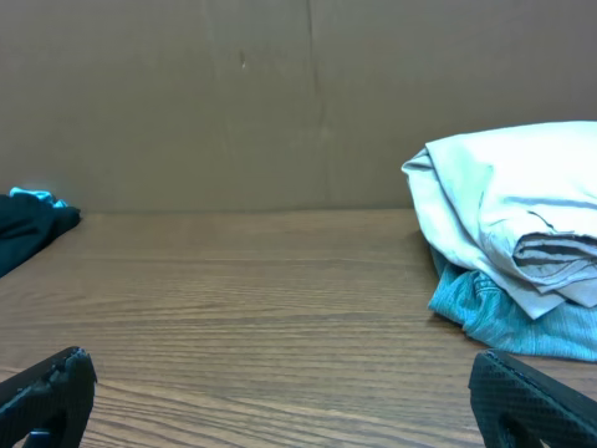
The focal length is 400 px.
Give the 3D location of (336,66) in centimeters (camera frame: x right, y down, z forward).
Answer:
(5.2, -21.6, 55.5)

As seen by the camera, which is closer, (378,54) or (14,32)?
(378,54)

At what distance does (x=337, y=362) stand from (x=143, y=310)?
23.6 centimetres

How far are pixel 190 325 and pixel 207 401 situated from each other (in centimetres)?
10.9

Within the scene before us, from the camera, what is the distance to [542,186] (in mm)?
361

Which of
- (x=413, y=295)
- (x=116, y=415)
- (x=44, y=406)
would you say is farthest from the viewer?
(x=413, y=295)

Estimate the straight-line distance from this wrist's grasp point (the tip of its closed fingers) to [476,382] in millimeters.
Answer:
46

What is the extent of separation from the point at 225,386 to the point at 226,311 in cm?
10.7

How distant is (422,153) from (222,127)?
309 mm

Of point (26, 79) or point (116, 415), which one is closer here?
point (116, 415)

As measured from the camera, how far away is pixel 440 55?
52.6 centimetres

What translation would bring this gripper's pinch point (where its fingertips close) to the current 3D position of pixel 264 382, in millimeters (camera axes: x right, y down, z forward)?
(-25, 100, 246)

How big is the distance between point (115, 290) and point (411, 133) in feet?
1.490

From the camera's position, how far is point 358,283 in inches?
18.24

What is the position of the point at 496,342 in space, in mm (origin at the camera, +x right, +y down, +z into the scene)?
(169, 102, 351)

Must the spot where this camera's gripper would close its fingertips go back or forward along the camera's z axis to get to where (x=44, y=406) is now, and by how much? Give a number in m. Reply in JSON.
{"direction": "back", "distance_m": 0.020}

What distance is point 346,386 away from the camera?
1.082ft

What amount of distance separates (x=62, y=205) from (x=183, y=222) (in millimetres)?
279

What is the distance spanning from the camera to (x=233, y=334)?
15.88 inches

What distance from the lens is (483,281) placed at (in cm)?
35.2

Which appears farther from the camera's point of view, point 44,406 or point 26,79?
point 26,79

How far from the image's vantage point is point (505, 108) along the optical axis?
0.544 meters

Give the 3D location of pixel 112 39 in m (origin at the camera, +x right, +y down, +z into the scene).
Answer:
(-0.282, -0.280, 0.596)

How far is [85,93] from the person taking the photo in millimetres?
650

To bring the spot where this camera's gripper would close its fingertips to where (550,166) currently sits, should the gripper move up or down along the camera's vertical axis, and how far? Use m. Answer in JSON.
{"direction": "up", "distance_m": 0.088}

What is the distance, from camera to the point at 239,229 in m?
0.631

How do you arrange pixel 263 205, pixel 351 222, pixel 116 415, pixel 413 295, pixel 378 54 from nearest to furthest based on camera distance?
pixel 116 415
pixel 413 295
pixel 378 54
pixel 351 222
pixel 263 205
